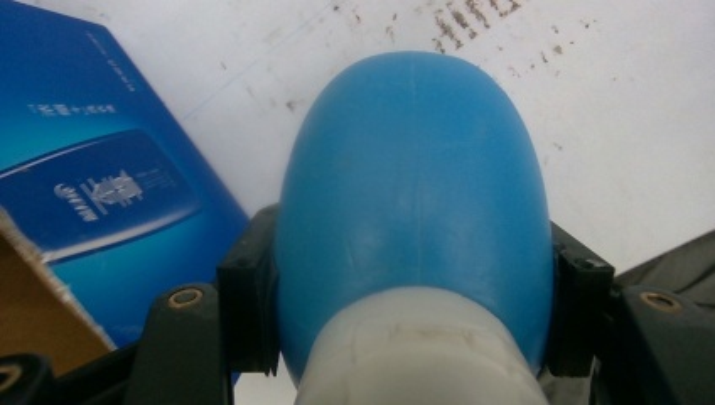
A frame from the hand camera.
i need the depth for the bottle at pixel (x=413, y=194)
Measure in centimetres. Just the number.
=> 7.2
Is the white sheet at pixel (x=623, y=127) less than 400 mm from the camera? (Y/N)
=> Y.
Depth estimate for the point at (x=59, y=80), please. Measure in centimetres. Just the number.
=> 20.7
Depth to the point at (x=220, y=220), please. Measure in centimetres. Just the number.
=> 27.0
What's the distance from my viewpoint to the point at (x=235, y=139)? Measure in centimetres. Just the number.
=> 29.1
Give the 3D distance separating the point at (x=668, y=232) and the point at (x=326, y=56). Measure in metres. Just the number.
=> 0.297
